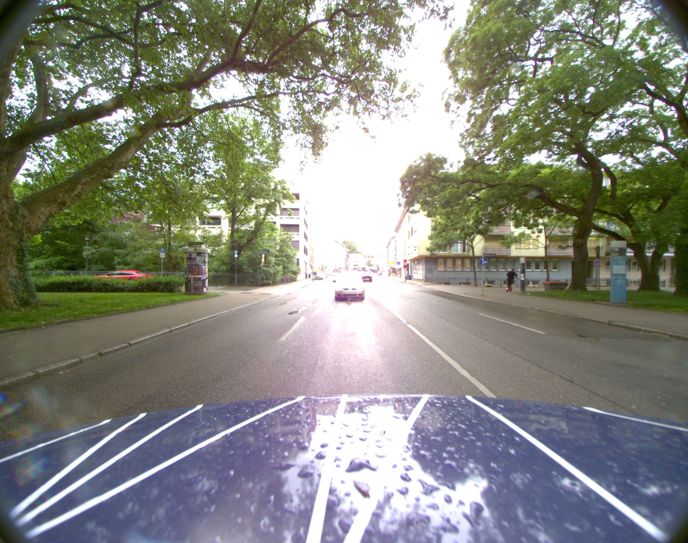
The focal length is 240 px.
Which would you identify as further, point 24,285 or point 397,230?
point 397,230

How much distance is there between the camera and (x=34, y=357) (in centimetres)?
471

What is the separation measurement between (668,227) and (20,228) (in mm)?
22408

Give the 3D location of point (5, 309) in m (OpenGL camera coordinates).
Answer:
(-9.50, -1.00, -6.75)

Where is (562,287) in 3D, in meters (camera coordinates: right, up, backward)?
(15.02, -0.92, -16.72)

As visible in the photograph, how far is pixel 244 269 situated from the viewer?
26.0 metres

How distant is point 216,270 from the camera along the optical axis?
2404 cm

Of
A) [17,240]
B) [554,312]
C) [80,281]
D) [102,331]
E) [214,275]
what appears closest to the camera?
[102,331]

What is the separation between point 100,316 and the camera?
786 centimetres

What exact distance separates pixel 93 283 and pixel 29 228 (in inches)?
450

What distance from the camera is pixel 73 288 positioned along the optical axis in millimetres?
15740

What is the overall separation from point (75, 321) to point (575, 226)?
2509 centimetres

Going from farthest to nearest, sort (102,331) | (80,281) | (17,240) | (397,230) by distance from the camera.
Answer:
1. (397,230)
2. (80,281)
3. (17,240)
4. (102,331)

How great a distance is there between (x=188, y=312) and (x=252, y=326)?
13.2ft

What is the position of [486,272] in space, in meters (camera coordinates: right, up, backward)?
(20.31, 0.26, -34.81)

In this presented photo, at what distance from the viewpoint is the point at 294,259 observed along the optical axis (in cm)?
4041

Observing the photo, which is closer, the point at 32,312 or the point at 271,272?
the point at 32,312

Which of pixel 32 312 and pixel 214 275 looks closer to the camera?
pixel 32 312

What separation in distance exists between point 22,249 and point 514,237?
119 feet

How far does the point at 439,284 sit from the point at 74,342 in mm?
29524

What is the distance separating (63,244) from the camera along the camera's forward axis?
25.2m

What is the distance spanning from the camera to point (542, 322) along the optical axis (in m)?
8.25

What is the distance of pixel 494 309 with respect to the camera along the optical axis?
11.3 meters
